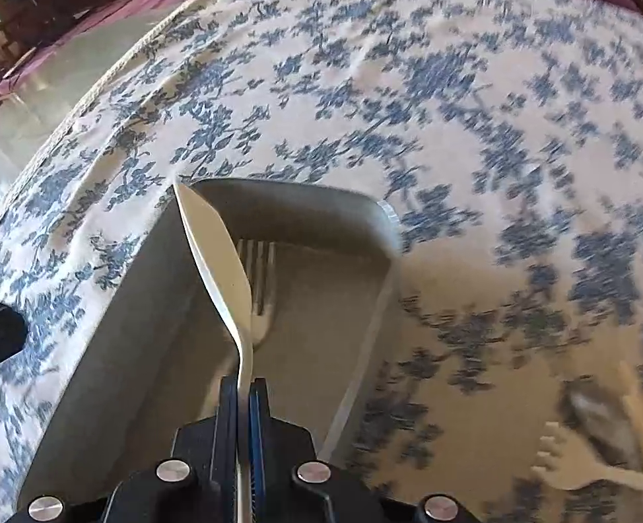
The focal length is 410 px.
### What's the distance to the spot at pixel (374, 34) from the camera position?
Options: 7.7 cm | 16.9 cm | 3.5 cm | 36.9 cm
36.9 cm

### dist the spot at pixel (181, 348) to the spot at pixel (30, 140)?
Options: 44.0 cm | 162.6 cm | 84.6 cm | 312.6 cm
44.0 cm

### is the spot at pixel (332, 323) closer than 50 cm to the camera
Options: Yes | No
Yes

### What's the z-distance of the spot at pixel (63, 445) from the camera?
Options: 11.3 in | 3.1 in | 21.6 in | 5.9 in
5.9 in

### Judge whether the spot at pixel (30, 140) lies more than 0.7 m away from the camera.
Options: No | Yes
No

